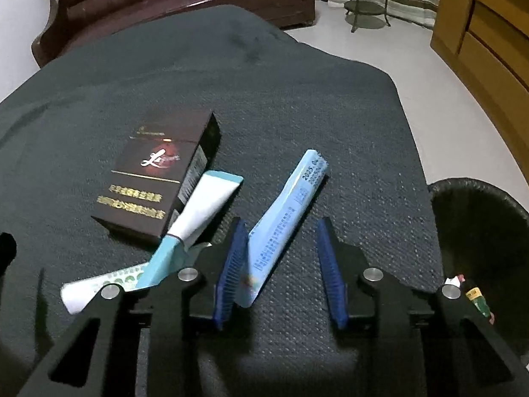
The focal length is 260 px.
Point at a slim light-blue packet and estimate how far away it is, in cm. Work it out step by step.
Pixel: (268, 238)
Edges: (260, 218), (290, 235)
Apparent size = √((290 − 260)² + (235 − 218)²) = 34 px
Actual size ≈ 1.6 cm
Depth = focal length × actual size ÷ apparent size = 260 × 1.6 ÷ 34 = 12.2 cm
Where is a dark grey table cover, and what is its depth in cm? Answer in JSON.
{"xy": [349, 101], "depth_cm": 19.0}
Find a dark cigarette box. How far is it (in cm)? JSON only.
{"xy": [162, 163], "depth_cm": 13.8}
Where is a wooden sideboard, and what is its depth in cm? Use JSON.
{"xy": [493, 49], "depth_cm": 81.4}
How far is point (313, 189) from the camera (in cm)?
13.3
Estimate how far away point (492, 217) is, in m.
0.248
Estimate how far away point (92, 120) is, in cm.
20.6
